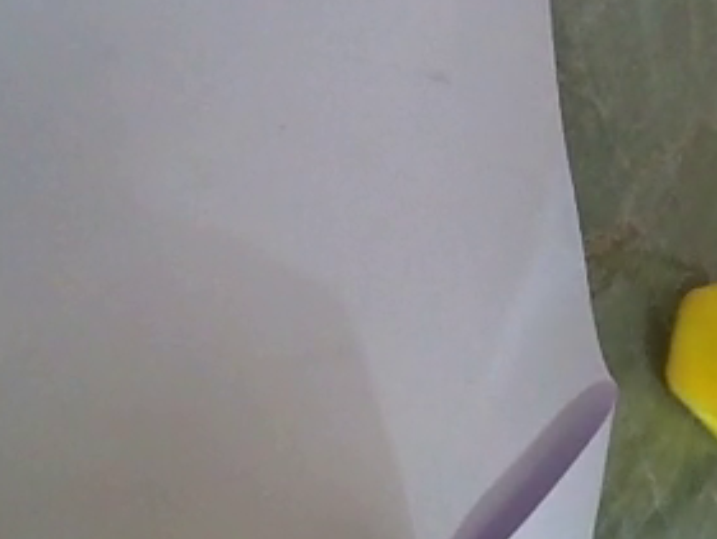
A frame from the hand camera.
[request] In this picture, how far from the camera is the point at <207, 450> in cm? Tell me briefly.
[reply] Estimated at 8.6 centimetres.
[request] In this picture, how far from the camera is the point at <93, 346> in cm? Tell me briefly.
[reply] Estimated at 7.9 centimetres.
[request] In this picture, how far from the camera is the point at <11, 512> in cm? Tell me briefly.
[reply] Estimated at 7.4 centimetres.
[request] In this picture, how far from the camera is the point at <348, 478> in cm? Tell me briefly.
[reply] Estimated at 9.8 centimetres.
